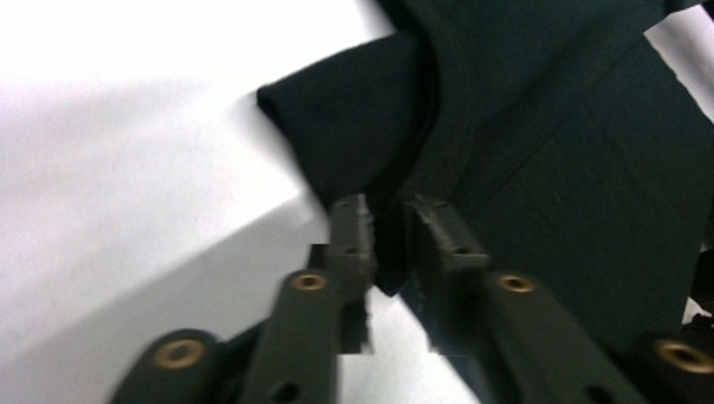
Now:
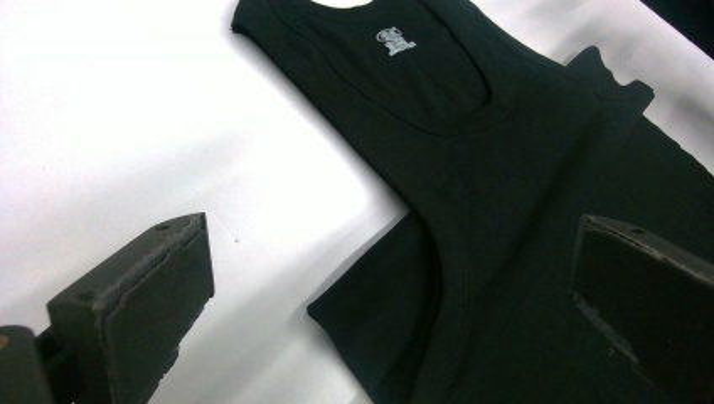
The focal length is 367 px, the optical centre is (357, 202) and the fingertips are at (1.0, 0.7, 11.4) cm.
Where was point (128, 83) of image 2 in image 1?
out of view
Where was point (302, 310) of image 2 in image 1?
[249, 101]
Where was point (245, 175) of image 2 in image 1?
out of view
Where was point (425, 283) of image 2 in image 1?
[415, 107]
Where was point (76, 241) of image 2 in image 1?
out of view
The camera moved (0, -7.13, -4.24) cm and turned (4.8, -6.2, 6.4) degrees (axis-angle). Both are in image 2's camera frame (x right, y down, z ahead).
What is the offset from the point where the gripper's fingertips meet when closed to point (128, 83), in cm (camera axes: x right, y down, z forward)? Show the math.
In image 1: out of view, so can't triangulate
Estimated depth ≈ 19.1 cm
Right of the camera = (x − centre x) × depth / focal length = (128 − 357) × 19.1 / 367 = -11.9 cm
Down from the camera = (y − centre y) × depth / focal length = (83 − 202) × 19.1 / 367 = -6.2 cm
Offset = (right, down, depth) − fingertips = (-11.9, -6.2, 19.1) − (1.0, 0.7, 11.4) = (-12.9, -6.9, 7.7) cm
Between the fingers? no
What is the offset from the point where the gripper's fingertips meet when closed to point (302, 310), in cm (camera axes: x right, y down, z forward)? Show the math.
In image 1: (249, 101)
Lens distortion: small
With the camera's turn undone = (249, 101) rotated by (-4.8, 6.2, -6.4) degrees = (284, 145)
Shift in y = 145 − 310 = -165 px
Pixels from centre = 145 − 202 = -57 px
Depth = (focal length × move down − pixels from centre × move ahead) / shift = (367 × (-7.13) − (-57) × (-4.24)) / (-165) = (-2616.71 − 241.68) / (-165) = -2858.39 / (-165) = 17.3 cm
Right of the camera = (x − centre x) × depth / focal length = (302 − 357) × 17.3 / 367 = -2.6 cm
Down from the camera = (y − centre y) × depth / focal length = (310 − 202) × 17.3 / 367 = 5.1 cm
Offset = (right, down, depth) − fingertips = (-2.6, 5.1, 17.3) − (1.0, 0.7, 11.4) = (-3.6, 4.4, 5.9) cm
Between the fingers? no
